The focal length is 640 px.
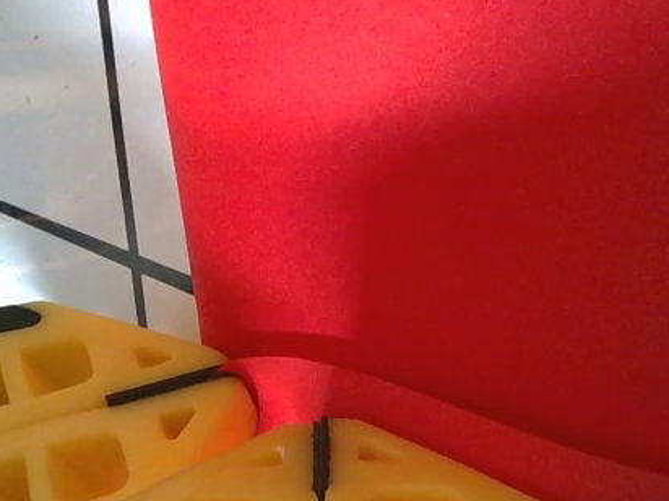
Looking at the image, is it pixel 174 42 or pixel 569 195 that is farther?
pixel 174 42

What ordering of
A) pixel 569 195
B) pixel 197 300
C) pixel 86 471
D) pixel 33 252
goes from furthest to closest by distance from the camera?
pixel 33 252 > pixel 197 300 > pixel 86 471 > pixel 569 195

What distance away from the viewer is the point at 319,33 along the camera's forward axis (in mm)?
83

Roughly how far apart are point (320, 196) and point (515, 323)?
0.032 m

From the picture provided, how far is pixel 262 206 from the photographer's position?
0.100 meters

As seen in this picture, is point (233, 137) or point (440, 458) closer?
point (440, 458)

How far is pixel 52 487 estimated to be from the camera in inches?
3.48

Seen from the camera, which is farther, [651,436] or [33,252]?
[33,252]

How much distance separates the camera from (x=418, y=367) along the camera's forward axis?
0.088m

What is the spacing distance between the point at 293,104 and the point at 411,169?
0.070 ft

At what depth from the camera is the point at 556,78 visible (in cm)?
6.4

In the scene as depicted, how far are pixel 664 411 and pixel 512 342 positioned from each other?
0.017m

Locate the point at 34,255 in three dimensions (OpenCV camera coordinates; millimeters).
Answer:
(-82, 1, 172)

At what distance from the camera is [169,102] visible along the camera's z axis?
110mm

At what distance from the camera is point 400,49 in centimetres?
7.6

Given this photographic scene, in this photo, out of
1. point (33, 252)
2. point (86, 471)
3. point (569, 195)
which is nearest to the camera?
point (569, 195)

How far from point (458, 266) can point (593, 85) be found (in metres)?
0.027

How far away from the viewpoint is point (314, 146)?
8.9cm

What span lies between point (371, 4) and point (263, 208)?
37 millimetres

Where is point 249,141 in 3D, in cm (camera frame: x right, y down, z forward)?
(-1.3, -1.7, 9.8)

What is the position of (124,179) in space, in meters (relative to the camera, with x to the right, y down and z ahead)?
(-0.043, -0.015, 0.129)

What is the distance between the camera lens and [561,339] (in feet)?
0.239

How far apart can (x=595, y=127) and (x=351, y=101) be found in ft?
0.102
